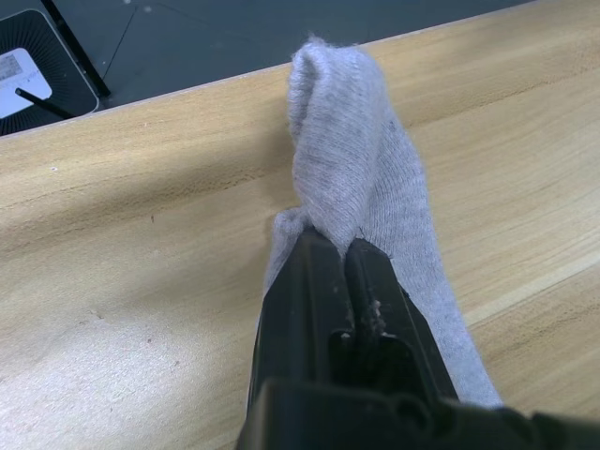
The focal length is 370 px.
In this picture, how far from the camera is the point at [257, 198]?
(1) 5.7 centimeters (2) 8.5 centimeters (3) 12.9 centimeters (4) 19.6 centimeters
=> (3)
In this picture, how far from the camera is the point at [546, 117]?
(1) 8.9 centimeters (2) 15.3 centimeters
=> (2)
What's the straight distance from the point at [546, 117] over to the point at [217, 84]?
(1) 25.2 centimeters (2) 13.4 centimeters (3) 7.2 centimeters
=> (2)
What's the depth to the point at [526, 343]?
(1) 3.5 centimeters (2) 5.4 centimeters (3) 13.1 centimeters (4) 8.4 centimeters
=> (3)
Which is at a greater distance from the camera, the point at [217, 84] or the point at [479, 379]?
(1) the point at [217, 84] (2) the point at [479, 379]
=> (1)
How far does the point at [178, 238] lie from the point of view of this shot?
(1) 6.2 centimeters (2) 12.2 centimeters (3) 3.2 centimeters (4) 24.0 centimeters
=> (2)
